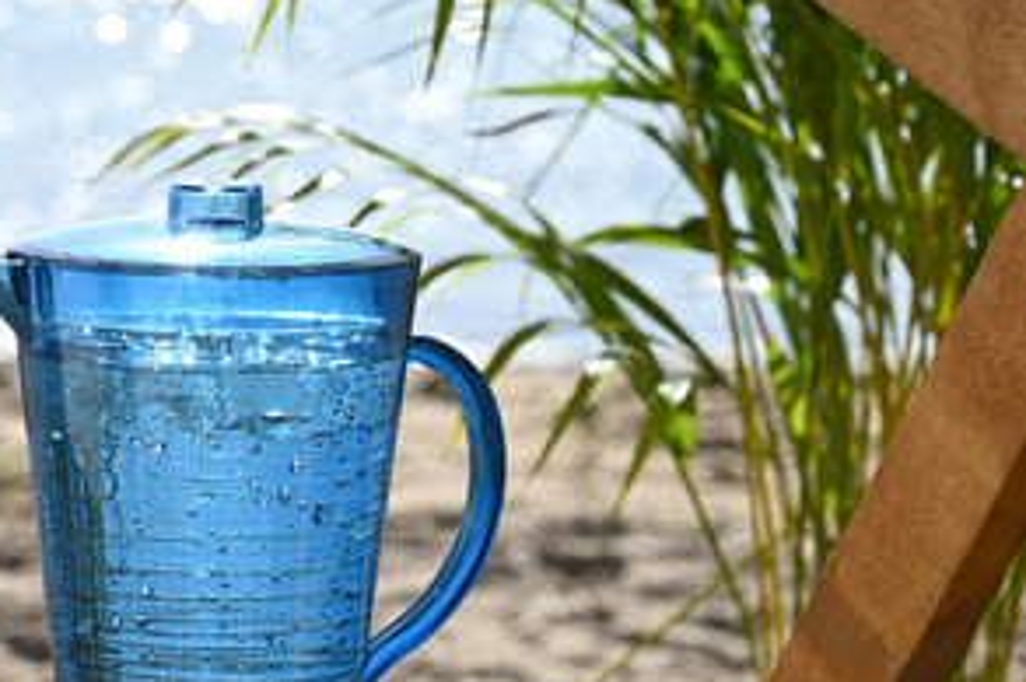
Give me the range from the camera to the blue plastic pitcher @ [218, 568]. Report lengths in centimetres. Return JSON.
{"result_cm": 98.7}
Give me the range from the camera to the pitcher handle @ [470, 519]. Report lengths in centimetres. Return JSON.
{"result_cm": 107.4}
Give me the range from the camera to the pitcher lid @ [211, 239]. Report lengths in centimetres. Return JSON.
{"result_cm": 101.5}
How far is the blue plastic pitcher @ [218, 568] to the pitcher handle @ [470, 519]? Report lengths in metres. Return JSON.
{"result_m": 0.121}
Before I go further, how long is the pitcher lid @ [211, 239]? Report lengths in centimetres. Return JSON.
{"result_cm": 13.0}
